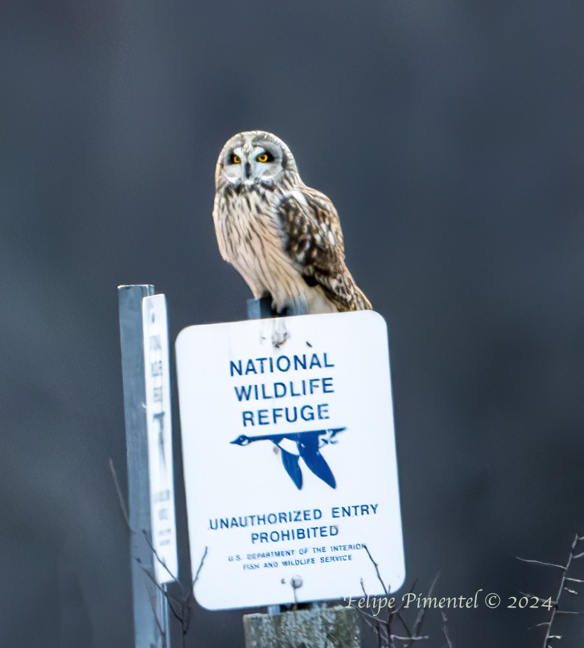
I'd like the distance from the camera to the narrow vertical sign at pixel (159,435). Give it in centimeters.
It's about 156.0 cm away.
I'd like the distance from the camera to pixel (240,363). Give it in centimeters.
It's about 160.0 cm away.
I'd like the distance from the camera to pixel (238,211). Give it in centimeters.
It's about 213.7 cm away.
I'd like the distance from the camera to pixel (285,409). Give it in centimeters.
It's about 159.4 cm away.
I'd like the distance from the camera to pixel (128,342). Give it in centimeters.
It's about 156.7 cm away.
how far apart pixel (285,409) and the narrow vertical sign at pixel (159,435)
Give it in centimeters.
Straight line: 14.8 cm.
